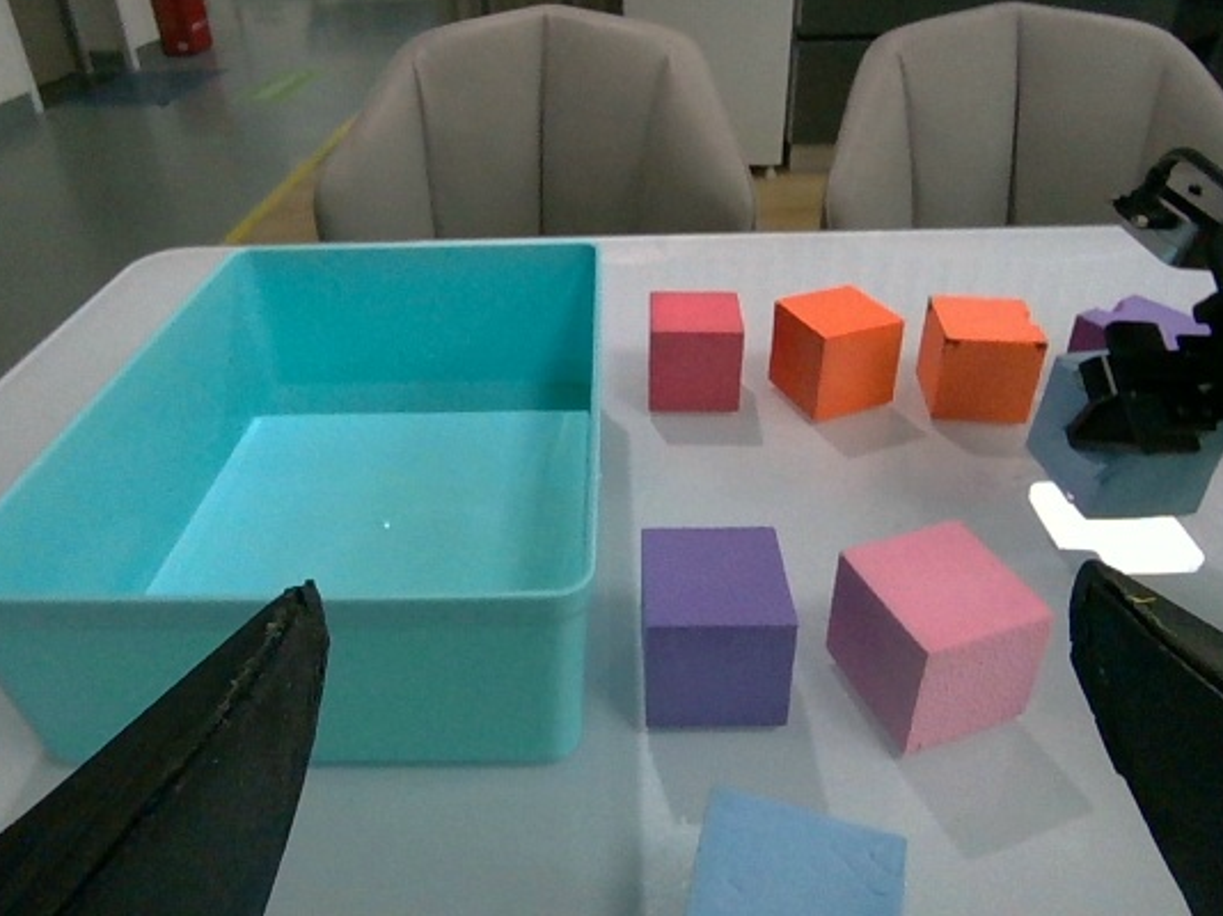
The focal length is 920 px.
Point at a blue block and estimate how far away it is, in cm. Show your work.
Pixel: (770, 857)
Endpoints: (699, 851), (903, 861)
Size in the image = √((903 − 699)² + (861 − 851)²) = 204 px
Real size ≈ 5.9 cm
Distance from the camera = focal length × real size ÷ size in the image = 920 × 5.9 ÷ 204 = 26.6 cm
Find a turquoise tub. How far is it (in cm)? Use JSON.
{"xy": [365, 422], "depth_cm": 59.0}
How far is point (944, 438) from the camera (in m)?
0.564
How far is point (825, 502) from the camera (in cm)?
51.4
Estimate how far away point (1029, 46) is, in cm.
106.9
